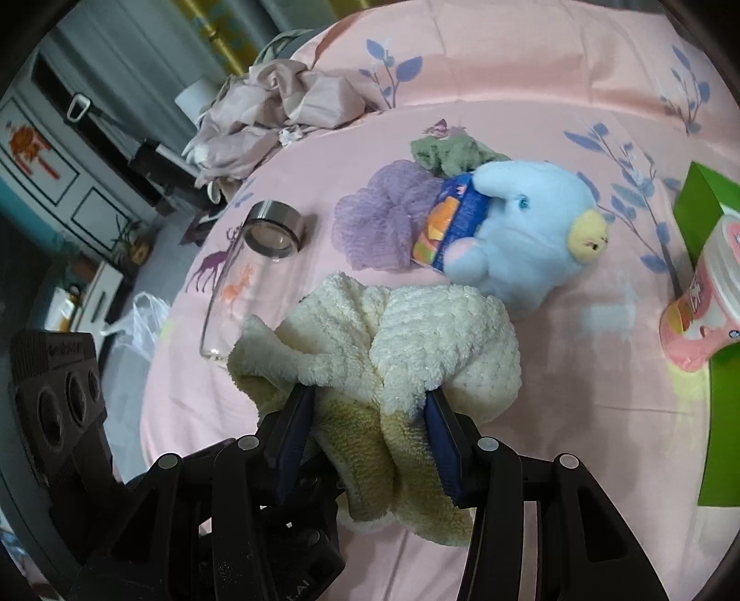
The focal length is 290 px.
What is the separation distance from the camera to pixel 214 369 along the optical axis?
269mm

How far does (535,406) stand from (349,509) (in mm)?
130

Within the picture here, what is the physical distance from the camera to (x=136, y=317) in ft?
2.134

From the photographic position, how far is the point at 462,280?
6.27 inches

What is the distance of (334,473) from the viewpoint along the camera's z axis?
0.098m

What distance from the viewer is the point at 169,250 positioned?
1.499 m

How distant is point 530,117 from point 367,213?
298 mm

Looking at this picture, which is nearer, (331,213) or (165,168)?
(331,213)

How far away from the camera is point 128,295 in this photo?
4.999ft

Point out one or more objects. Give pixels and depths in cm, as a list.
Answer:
- blue plush (532, 227): 12.2 cm
- cream towel (407, 352): 11.2 cm
- pink bedsheet (578, 365): 15.1 cm

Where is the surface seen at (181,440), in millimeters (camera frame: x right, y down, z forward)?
(-205, 137, 243)

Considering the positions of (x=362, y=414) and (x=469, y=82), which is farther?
(x=469, y=82)

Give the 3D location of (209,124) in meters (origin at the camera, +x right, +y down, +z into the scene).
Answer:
(-0.312, -0.377, 0.403)

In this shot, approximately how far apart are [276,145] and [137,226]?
79.76 inches

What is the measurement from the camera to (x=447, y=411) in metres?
0.096

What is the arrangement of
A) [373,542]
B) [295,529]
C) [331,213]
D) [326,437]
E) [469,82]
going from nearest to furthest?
1. [295,529]
2. [326,437]
3. [373,542]
4. [331,213]
5. [469,82]

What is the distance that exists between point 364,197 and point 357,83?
0.362 meters

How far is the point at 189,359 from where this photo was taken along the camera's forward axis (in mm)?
292
